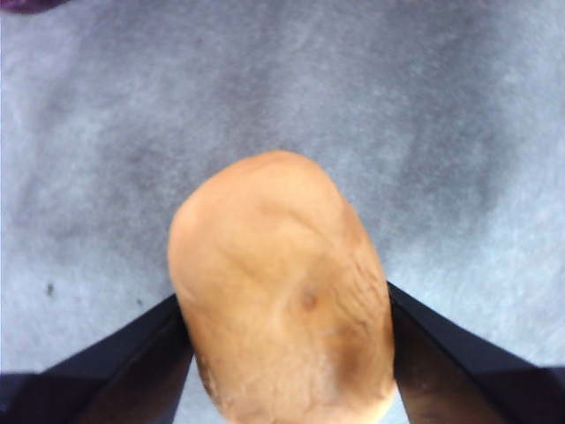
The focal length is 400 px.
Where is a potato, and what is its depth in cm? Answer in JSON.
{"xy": [282, 291], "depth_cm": 9.0}
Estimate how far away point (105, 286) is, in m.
0.141
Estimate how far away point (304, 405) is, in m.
0.093
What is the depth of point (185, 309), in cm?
9.7
